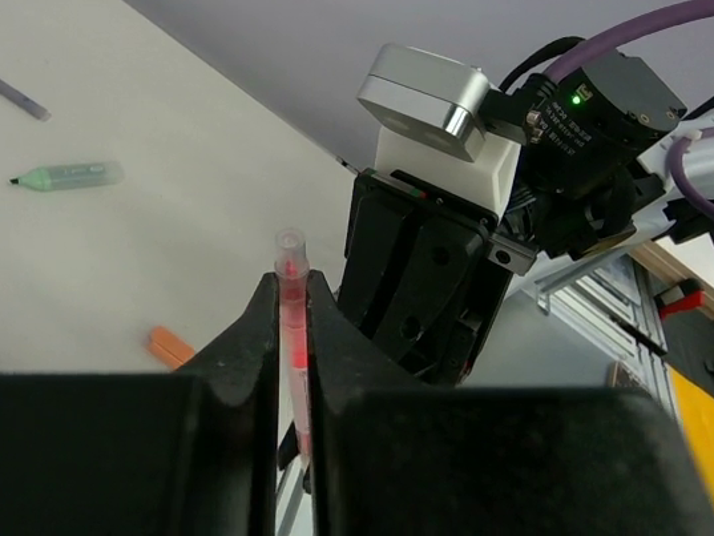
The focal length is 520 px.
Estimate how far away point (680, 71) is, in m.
0.606
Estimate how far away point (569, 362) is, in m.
0.761
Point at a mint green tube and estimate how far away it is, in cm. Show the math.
Position in the image: (79, 176)
Opposite edges: (11, 182), (122, 171)
Size in pixels = √((122 − 11)² + (182 − 171)²) = 112 px
True size ≈ 10.5 cm
Distance from the camera = focal length × true size / size in pixels = 520 × 10.5 / 112 = 48.8 cm
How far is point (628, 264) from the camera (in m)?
1.047
